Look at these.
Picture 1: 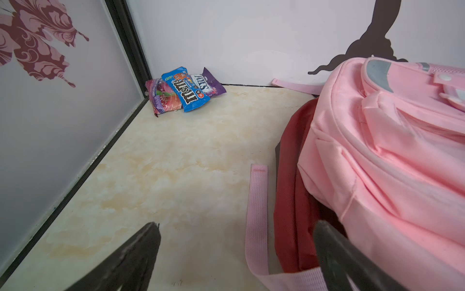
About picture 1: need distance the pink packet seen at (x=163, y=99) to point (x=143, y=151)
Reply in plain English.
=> About 12.7 cm, straight-line.
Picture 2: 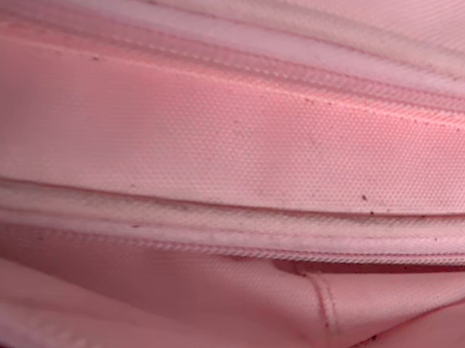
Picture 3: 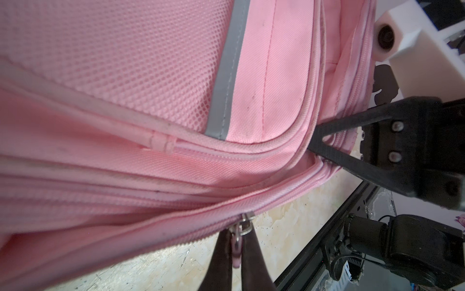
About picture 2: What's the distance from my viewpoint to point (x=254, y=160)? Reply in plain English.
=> Roughly 9.2 cm from the viewpoint.
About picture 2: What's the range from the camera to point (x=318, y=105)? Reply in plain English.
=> 9.1 cm, roughly.
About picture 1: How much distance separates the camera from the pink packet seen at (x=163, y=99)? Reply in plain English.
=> Roughly 35.7 cm.
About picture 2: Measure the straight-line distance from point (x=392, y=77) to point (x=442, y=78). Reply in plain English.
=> Looks like 1.1 cm.
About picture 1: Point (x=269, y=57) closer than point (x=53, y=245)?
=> No.
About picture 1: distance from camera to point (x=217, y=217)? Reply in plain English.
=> The camera is 20.6 cm from point (x=217, y=217).
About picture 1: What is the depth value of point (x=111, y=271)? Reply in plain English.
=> It's 6.2 cm away.
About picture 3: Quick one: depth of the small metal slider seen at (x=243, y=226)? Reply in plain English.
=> Close to 8.5 cm.
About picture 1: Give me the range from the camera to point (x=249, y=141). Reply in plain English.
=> 29.9 cm or so.
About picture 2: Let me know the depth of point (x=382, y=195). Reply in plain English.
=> Approximately 9.3 cm.
